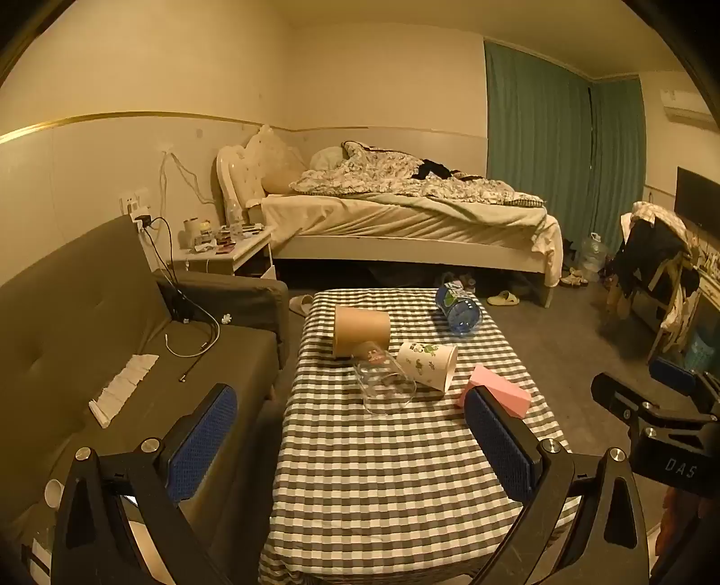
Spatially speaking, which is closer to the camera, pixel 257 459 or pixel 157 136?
pixel 257 459

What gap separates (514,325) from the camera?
140.7 centimetres

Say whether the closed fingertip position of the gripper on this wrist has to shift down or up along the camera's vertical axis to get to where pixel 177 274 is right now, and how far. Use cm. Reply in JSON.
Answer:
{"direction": "up", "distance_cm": 16.5}

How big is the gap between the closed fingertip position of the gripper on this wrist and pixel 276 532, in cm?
22.9

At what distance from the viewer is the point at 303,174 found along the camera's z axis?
1693mm

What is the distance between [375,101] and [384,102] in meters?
0.09

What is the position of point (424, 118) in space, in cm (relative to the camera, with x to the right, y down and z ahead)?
(77.7, -197.7, 231.3)

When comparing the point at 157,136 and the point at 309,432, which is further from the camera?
the point at 157,136

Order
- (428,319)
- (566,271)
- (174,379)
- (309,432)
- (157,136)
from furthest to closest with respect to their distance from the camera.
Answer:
(566,271) → (157,136) → (174,379) → (428,319) → (309,432)

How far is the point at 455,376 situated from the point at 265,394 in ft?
2.02

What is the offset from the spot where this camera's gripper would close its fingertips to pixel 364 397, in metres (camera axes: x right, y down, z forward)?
(0.022, 0.094, 0.256)

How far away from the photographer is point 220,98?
1.22 m

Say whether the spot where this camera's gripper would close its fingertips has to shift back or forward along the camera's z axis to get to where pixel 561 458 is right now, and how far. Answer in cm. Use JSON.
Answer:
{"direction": "back", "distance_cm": 7.5}

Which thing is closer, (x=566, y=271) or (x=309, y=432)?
(x=309, y=432)

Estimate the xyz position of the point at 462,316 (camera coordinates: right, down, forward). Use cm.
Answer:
(21.4, 1.6, 49.4)

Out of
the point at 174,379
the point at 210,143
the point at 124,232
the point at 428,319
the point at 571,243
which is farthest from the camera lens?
the point at 571,243

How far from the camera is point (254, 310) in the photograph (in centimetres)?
89.3

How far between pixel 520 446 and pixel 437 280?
1.76 metres

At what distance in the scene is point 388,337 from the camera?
42.8 cm

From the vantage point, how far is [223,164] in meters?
1.31

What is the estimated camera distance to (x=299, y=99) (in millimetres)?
2310

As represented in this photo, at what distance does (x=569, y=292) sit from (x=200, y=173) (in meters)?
2.76

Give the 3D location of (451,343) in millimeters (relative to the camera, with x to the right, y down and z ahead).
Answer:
(190, 66, 491)

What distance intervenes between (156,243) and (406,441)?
1227 millimetres

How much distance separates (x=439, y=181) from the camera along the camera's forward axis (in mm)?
1714

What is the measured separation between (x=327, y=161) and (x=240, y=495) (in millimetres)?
2054

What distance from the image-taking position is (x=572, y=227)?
2.55 metres
